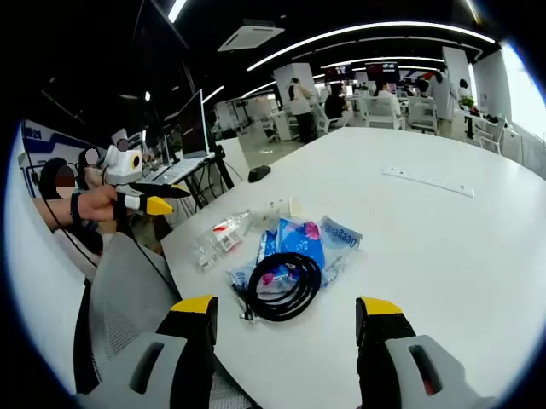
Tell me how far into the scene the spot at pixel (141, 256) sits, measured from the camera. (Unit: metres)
Estimated at 0.328 metres.
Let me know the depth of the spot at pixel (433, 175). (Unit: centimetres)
38.3 centimetres or so.
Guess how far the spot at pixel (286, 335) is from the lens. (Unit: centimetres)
20.0 centimetres from the camera.
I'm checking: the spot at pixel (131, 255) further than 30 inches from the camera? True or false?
false
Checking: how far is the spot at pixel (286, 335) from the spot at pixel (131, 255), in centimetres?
~36.4 centimetres
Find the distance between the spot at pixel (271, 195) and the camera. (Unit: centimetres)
It's roughly 52.0 centimetres from the lens.
